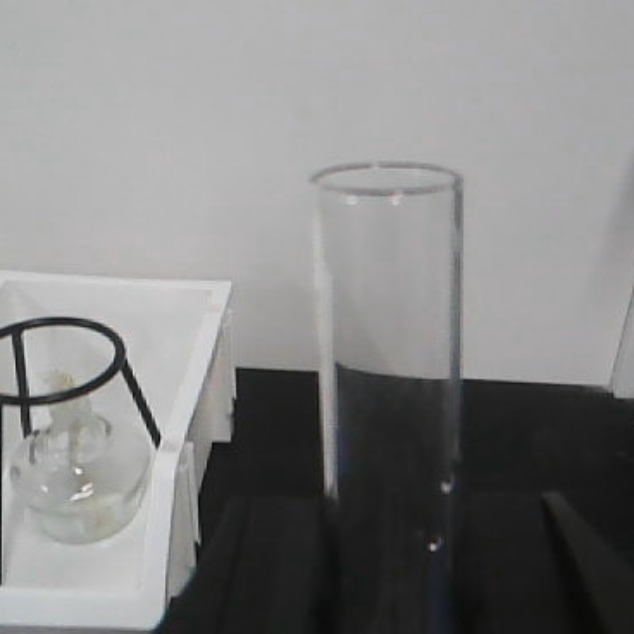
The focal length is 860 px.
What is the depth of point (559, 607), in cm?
9.2
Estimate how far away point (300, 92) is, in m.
0.565
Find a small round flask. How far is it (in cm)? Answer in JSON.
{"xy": [78, 469], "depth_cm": 48.5}
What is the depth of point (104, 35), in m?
0.547
